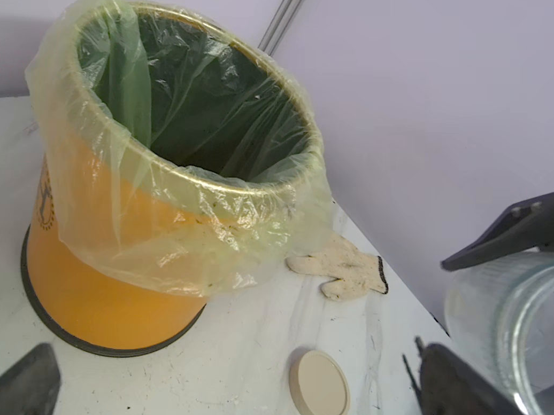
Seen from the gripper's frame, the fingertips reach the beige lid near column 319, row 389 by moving 0.094 metres to the right, 0.361 metres down and 0.223 metres forward.
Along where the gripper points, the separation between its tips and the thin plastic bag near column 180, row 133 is 0.363 metres.
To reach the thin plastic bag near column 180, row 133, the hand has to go left.
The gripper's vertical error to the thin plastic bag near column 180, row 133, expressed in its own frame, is 0.090 metres down.
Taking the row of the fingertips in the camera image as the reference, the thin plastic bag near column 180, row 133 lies above it.
